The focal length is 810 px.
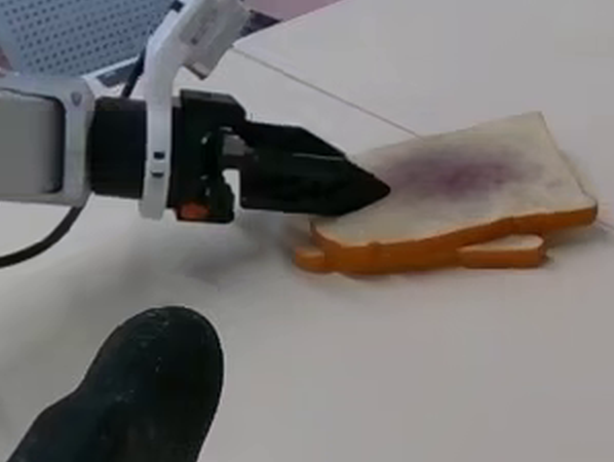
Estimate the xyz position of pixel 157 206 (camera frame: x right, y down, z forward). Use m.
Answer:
(-0.072, -0.011, 0.410)

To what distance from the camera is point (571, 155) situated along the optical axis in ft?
1.511

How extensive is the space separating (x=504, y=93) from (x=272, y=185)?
0.218 metres

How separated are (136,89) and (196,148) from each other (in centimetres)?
7.6

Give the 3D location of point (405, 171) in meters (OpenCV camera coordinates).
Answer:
(0.055, -0.032, 0.447)

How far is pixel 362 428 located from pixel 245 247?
16.8 cm

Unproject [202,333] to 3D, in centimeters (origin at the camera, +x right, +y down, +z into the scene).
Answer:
(-1.3, 1.3, 10.0)

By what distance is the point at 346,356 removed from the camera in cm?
35.0

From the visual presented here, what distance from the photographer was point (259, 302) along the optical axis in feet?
1.316

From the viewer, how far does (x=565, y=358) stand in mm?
313

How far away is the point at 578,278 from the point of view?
359 mm

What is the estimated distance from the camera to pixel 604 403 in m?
0.287

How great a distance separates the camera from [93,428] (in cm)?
7.6

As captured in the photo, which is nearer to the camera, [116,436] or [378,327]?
[116,436]

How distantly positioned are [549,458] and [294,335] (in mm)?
141

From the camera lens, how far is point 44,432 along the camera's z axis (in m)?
0.077

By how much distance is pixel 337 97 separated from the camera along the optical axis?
2.016 feet

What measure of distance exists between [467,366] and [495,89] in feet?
0.940
